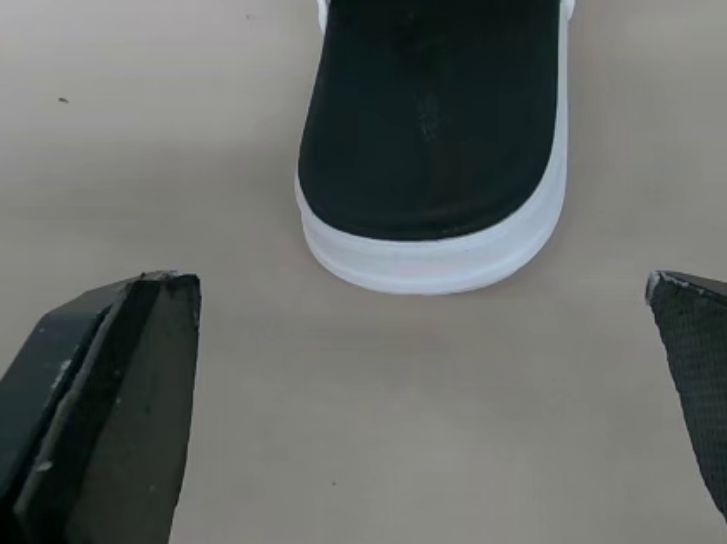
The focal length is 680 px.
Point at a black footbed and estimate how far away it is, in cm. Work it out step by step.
Position in the image: (429, 128)
Edges: (322, 61), (557, 90)
Apparent size = √((557 - 322)² + (90 - 61)²) = 237 px
Physical size ≈ 7.4 cm
Distance from the camera = focal length × physical size / apparent size = 680 × 7.4 / 237 = 21.2 cm
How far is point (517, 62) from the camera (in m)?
0.20
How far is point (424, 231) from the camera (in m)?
0.18
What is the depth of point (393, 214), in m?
0.18
